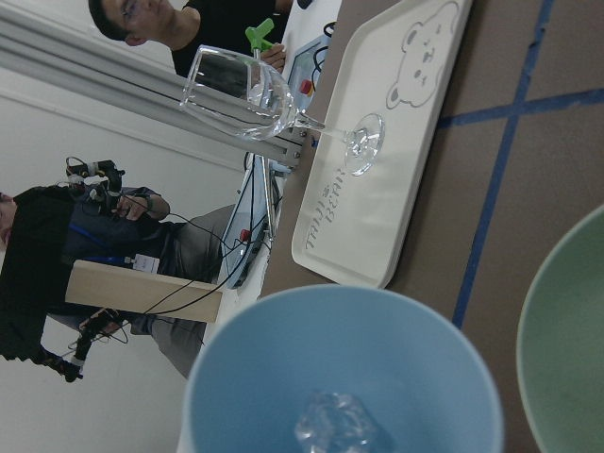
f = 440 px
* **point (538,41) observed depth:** 11.3 inches
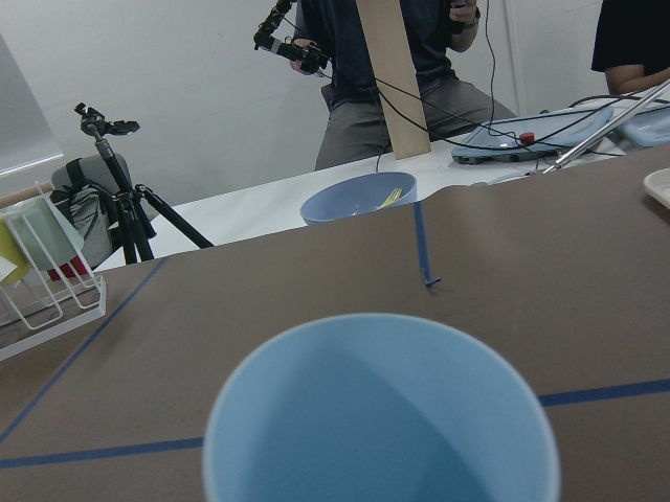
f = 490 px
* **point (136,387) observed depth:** 18.0 inches
